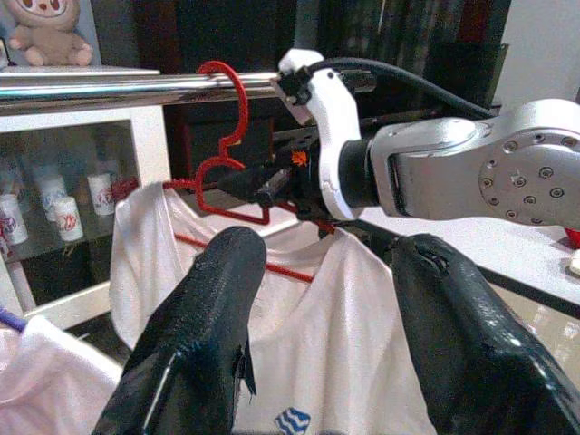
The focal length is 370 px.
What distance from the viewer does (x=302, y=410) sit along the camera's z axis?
360 millimetres

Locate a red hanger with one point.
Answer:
[243, 107]

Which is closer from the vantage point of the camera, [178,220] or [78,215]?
[178,220]

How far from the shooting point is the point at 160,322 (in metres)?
0.064

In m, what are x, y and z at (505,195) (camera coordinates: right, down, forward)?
(0.109, -0.011, 0.189)

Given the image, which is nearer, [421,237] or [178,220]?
[421,237]

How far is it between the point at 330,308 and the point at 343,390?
0.076m

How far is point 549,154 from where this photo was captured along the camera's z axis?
0.169 m

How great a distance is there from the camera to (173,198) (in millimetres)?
376

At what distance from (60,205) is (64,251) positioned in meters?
0.104

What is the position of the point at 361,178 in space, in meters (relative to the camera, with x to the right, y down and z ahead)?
(0.042, -0.024, 0.231)

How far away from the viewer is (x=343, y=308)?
31.8 cm

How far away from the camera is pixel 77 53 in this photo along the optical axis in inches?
32.53

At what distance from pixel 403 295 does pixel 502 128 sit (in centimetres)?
13.3

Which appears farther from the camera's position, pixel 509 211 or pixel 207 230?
pixel 207 230

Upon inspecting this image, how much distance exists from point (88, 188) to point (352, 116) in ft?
2.340

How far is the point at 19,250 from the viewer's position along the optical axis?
0.740m

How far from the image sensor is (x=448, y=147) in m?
0.196
